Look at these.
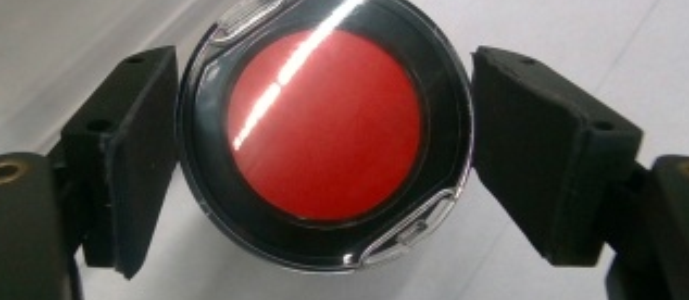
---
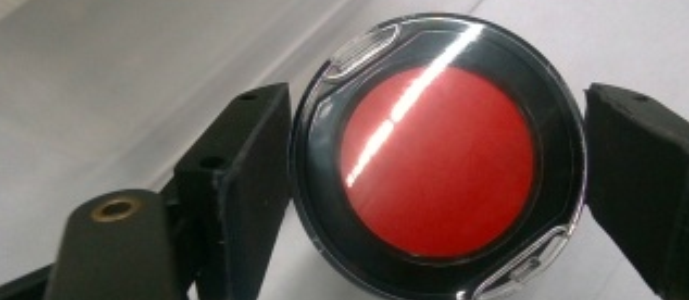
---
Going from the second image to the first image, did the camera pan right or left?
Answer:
right
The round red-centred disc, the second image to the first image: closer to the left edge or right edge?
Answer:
left edge
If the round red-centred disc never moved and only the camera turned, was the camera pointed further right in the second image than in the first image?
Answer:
no
